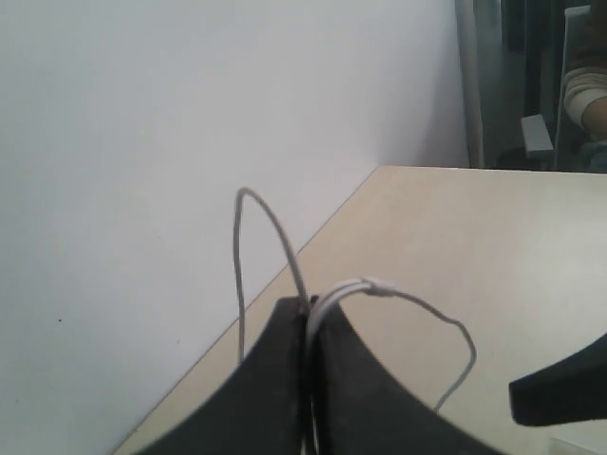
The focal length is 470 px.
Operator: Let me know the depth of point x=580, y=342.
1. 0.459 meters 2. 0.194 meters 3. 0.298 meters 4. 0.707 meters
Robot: 1. 0.459 meters
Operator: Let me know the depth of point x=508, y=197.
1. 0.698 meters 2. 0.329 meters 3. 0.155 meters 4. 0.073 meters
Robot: 1. 0.698 meters
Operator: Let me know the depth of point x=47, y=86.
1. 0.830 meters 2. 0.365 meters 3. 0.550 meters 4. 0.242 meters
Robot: 2. 0.365 meters
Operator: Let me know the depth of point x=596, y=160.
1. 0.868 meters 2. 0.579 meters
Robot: 1. 0.868 meters
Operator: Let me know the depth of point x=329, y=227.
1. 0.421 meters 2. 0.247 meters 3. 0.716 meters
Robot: 3. 0.716 meters
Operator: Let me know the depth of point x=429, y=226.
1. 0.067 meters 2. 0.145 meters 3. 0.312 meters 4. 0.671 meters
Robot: 4. 0.671 meters
